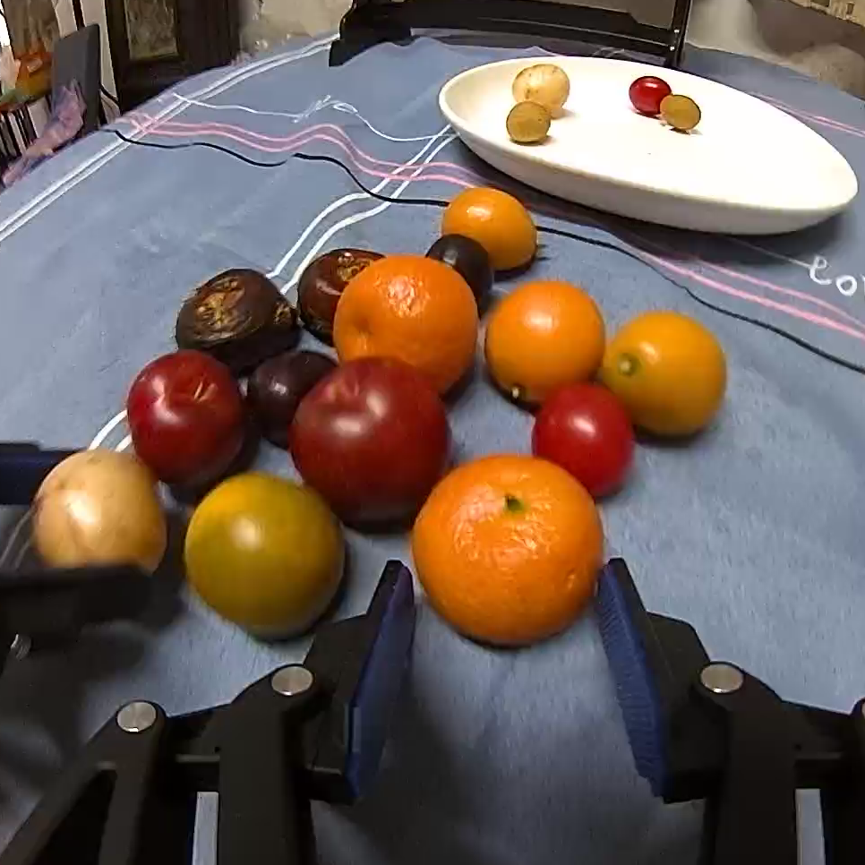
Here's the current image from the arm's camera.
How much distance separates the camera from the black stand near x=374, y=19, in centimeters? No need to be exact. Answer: 48 centimeters
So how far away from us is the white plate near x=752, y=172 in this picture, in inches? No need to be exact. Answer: 12 inches
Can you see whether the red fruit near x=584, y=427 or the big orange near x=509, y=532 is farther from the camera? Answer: the red fruit
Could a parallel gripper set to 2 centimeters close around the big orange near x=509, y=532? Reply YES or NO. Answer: NO
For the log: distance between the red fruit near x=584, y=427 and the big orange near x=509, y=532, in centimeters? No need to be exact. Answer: 4 centimeters
